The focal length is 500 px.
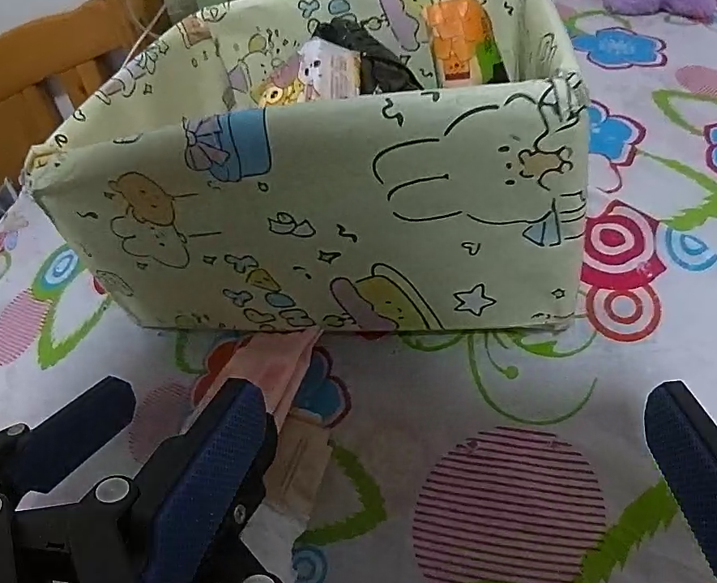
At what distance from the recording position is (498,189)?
0.125 metres

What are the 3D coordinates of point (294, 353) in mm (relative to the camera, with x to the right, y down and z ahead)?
(-23, 22, 174)

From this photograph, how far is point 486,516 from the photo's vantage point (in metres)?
0.136

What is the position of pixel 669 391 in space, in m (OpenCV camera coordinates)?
(0.069, 0.024, 0.095)

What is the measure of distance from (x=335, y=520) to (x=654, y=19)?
46.8 centimetres

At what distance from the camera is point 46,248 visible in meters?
0.308

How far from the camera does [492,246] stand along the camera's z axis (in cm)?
14.1

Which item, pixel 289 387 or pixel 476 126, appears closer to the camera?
pixel 476 126

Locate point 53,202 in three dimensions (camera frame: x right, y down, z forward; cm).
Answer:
(-11.3, -2.9, 15.6)

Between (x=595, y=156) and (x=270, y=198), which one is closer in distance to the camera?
(x=270, y=198)

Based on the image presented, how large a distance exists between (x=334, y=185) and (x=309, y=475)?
0.291 feet

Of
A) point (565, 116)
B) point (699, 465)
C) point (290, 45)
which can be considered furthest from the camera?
point (290, 45)

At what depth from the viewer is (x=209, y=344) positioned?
0.689ft

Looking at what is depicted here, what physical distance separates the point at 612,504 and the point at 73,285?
0.960 ft

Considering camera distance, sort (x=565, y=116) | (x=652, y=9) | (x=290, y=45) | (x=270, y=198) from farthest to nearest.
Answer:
(x=652, y=9) > (x=290, y=45) > (x=270, y=198) > (x=565, y=116)

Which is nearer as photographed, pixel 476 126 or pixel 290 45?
pixel 476 126

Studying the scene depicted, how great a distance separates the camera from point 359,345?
0.189 metres

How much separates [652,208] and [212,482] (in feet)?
0.682

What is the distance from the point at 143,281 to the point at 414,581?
0.142 m

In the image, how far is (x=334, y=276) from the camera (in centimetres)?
16.2

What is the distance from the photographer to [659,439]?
0.315 ft

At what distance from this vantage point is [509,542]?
0.128m

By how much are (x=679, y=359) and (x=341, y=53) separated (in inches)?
6.67
